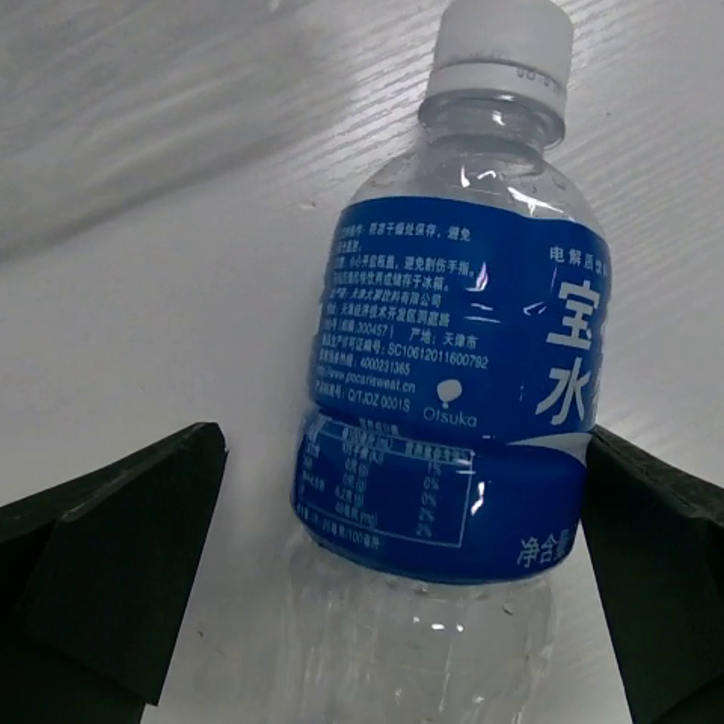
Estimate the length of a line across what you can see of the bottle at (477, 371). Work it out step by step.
Real size ≈ 5.5 cm
Edge pixels: (314, 347), (596, 389)
Size in pixels = sqrt((596 - 314)^2 + (389 - 347)^2) = 285 px
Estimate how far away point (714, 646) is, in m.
0.079
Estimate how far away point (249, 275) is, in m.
0.157
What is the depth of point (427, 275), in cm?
10.1
